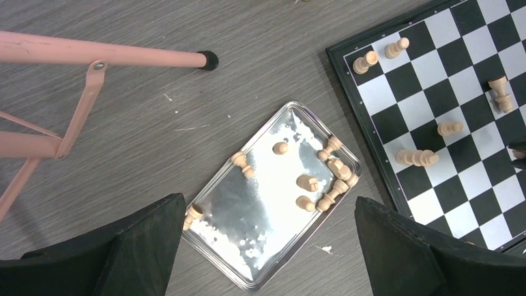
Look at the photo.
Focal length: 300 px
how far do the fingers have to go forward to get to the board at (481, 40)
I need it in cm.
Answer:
25.1 cm along the approach axis.
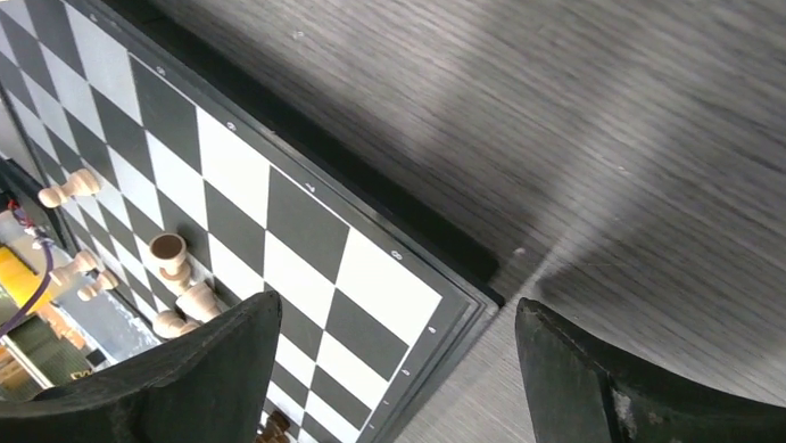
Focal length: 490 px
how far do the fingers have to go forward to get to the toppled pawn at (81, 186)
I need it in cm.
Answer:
12.1 cm along the approach axis.
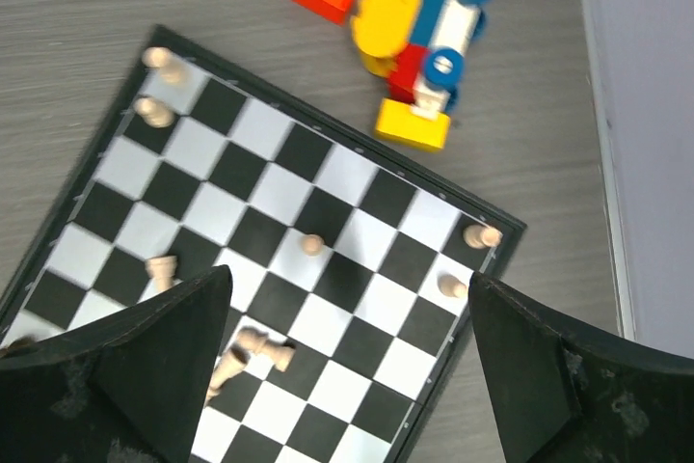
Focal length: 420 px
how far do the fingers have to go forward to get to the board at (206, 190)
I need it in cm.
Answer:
13.5 cm along the approach axis.
